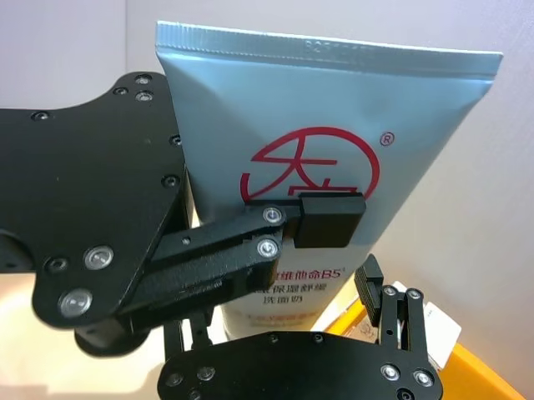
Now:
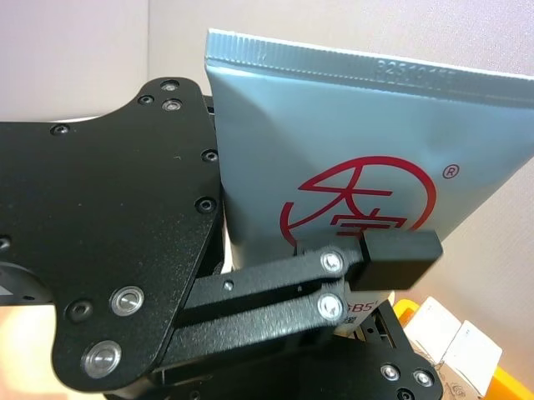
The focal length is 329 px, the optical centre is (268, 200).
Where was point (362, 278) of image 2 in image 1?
[301, 232]
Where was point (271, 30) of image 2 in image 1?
[246, 28]
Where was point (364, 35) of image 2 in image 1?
[333, 33]
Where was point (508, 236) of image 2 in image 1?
[466, 221]
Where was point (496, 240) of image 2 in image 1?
[455, 226]
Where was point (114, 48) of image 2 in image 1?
[90, 44]
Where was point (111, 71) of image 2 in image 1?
[87, 67]
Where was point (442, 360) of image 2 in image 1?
hidden
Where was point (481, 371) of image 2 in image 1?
[441, 347]
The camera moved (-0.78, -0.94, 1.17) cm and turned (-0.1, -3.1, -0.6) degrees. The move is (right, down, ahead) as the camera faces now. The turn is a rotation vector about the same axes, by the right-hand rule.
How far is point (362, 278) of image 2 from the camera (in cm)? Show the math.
Match in image 1: (301, 232)
Lens distortion: small
Corrected for the turn = (301, 232) rotated by (0.1, 3.1, 0.6) degrees = (319, 232)
Shift in y = 232 - 278 = -46 px
Pixels from centre = 232 - 200 = 32 px
Depth = (focal length * move down - pixels from centre * move ahead) / shift = (329 * (-0.94) - 32 * 1.17) / (-46) = (-309.26 - 37.44) / (-46) = -346.7 / (-46) = 7.5 cm
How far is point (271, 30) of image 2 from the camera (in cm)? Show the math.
Match in image 1: (246, 28)
Lens distortion: small
Corrected for the turn = (246, 28) rotated by (0.1, 3.1, 0.6) degrees = (266, 27)
Shift in x = 266 - 271 = -5 px, too small to triangulate
Depth ≈ 40.0 cm
